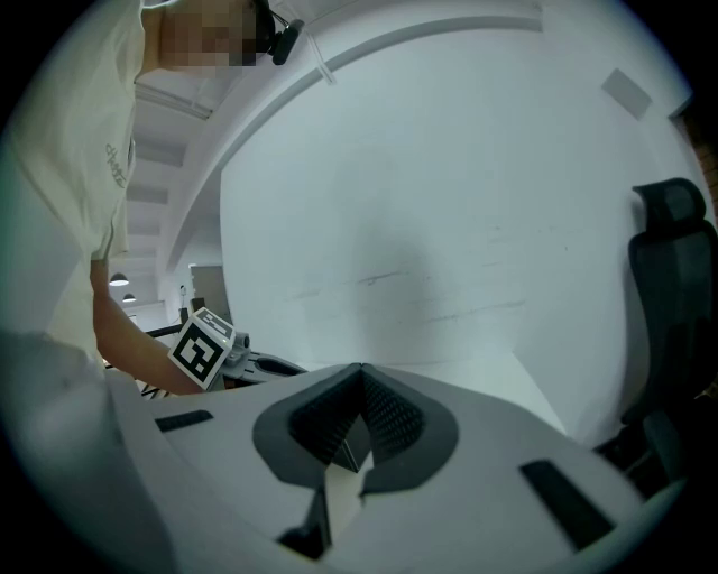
Compute the depth of the point at (344,330) in camera coordinates.
1: 22 inches
2: 44 inches
Answer:
1
Checking: how far is the point at (264,362) from my camera right now?
1: 9 inches
2: 37 inches
3: 18 inches
4: 76 inches
Answer:
1
Distance of the point at (302,262) from the lens?
1: 8 inches
2: 24 inches
3: 14 inches
4: 42 inches
Answer:
2
Camera distance of the point at (265,316)?
1: 18 inches
2: 30 inches
Answer:
2
distance from camera to the point at (276,354)?
1: 18 inches
2: 30 inches
Answer:
2
